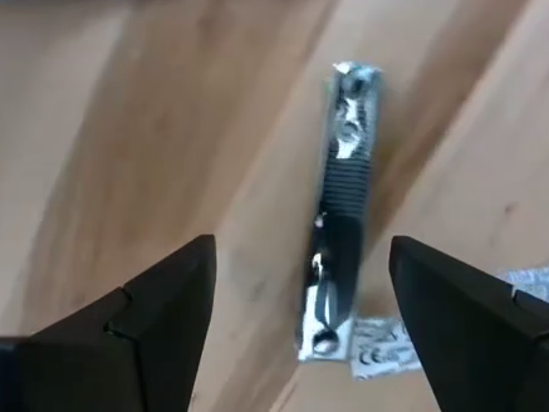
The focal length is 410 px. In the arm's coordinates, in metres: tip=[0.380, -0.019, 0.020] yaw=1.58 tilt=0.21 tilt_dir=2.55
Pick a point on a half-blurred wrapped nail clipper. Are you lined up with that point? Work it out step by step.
Half-blurred wrapped nail clipper: at (342, 199)
Where the gripper would land: (298, 250)
Error right in the picture: about 0.010 m
Error up in the picture: about 0.017 m
Picture right, in the arm's axes = (cos(yaw), sin(yaw)) = (cos(1.58), sin(1.58)) = (-0.009, 1.000)
Picture up, in the arm's axes = (-sin(yaw), cos(yaw)) = (-1.000, -0.009)
Move = error right * picture right + error up * picture up = 0.010 * (-0.009, 1.000) + 0.017 * (-1.000, -0.009) = (-0.017, 0.010) m
Goal = tip + move = (0.380, -0.019) + (-0.017, 0.010) = (0.363, -0.009) m
Distance to move = sqrt((-0.017)^2 + 0.010^2) = 0.01972 m
Lined up (within 0.02 m)? 0.01972 < 0.02, so yes
